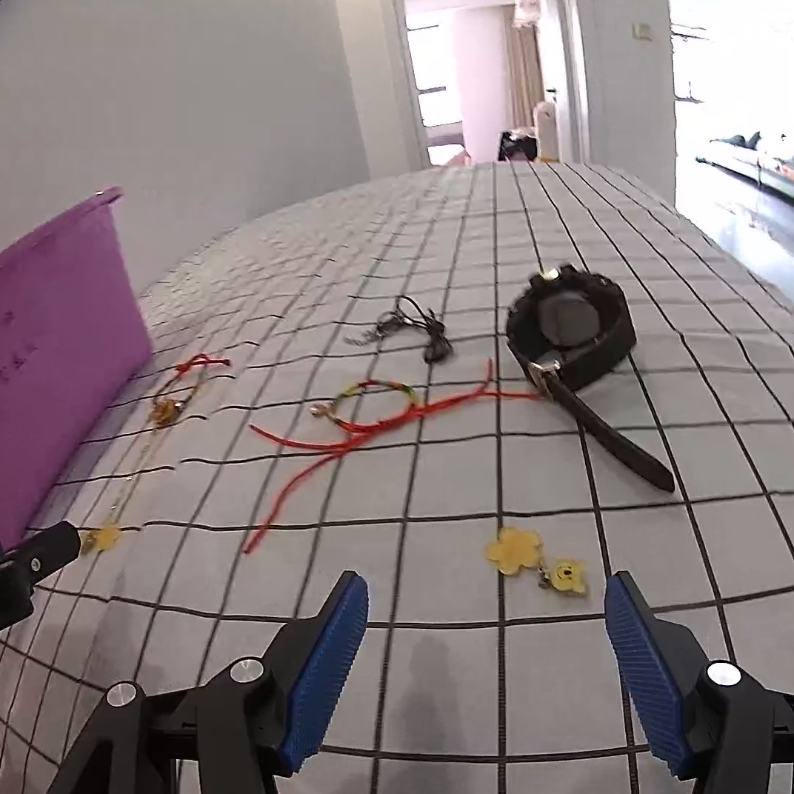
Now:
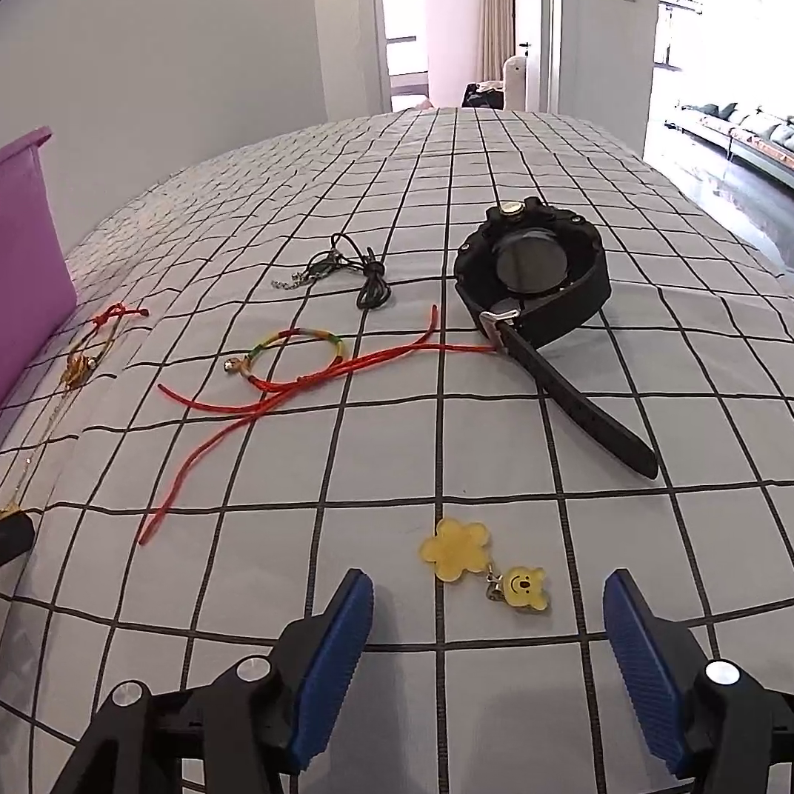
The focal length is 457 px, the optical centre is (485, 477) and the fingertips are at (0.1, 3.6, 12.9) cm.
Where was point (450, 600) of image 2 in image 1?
[510, 588]
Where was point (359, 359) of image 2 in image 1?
[429, 405]
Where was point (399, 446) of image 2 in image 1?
[467, 474]
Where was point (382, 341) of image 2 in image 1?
[448, 390]
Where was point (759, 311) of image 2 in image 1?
[772, 346]
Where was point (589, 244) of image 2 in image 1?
[616, 303]
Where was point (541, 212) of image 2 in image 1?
[574, 277]
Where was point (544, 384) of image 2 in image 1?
[583, 421]
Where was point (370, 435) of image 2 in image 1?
[442, 466]
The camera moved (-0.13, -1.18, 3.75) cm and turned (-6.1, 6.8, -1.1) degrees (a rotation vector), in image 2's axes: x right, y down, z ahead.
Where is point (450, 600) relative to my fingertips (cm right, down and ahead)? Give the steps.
Match in image 1: (510, 588)
Lens distortion: small
Corrected for the turn = (510, 588) rotated by (6.1, -6.8, 1.1) degrees = (454, 538)
Disparity in y = 538 − 600 = -62 px
Pixels from centre = 538 − 477 = 61 px
Depth = (focal length × move down − pixels from centre × move ahead) ÷ disparity = (457 × (-1.18) − 61 × 3.75) ÷ (-62) = (-539.26 − 228.75) ÷ (-62) = -768.01 ÷ (-62) = 12.4 cm
Right of the camera = (x − centre x) × depth ÷ focal length = (450 − 485) × 12.4 ÷ 457 = -0.9 cm
Down from the camera = (y − centre y) × depth ÷ focal length = (600 − 477) × 12.4 ÷ 457 = 3.3 cm
Offset = (right, down, depth) − fingertips = (-0.9, 3.3, 12.4) − (0.1, 3.6, 12.9) = (-1.0, -0.3, -0.5) cm
Between the fingers? yes
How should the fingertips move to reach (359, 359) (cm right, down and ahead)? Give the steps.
Match in image 1: (429, 405)
Lens distortion: too large to triangulate
Estimated depth ≈ 18.4 cm
Right of the camera ≈ -5.3 cm
Down from the camera ≈ -5.0 cm
Offset = (right, down, depth) − fingertips = (-5.3, -5.0, 18.4) − (0.1, 3.6, 12.9) = (-5.4, -8.6, 5.5) cm
Between the fingers? no
